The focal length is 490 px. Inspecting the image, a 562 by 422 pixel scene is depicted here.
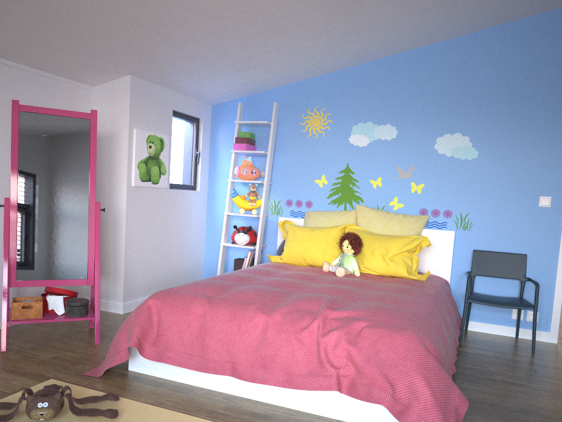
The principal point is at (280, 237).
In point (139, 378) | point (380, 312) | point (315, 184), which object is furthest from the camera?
point (315, 184)

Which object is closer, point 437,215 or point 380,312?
point 380,312

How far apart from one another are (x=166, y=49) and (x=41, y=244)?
153cm

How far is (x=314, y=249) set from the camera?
3.74m

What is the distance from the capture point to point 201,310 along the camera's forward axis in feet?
8.31

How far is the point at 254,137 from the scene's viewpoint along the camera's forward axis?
4623mm

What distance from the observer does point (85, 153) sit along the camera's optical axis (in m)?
3.15

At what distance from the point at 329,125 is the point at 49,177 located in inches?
93.9

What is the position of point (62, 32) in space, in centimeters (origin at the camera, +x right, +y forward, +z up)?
(-129, 286, 121)

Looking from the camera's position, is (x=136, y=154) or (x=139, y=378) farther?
(x=136, y=154)

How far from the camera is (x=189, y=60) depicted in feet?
11.7

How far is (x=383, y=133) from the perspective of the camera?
165 inches

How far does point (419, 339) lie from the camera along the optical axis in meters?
2.19

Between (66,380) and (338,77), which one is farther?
(338,77)

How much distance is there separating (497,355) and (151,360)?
234cm

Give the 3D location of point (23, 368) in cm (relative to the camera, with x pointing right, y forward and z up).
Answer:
(-138, 261, -70)

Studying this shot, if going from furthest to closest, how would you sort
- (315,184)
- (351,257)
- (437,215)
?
1. (315,184)
2. (437,215)
3. (351,257)

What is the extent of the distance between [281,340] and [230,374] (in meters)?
0.31

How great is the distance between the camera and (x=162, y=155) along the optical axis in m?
4.11

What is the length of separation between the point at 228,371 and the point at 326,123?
2.69 meters

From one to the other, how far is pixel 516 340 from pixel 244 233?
2386mm

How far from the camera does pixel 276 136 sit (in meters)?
4.56

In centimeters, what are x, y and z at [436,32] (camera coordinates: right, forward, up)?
(120, 375, 159)
